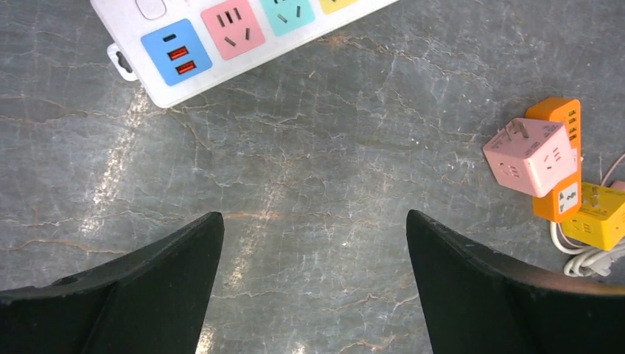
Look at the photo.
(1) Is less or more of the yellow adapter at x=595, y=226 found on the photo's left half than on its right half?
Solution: Less.
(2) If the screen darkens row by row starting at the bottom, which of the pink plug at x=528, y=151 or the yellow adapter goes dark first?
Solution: The yellow adapter.
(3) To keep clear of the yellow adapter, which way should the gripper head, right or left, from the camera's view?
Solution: Left.
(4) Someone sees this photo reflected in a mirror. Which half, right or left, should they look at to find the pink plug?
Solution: Left.
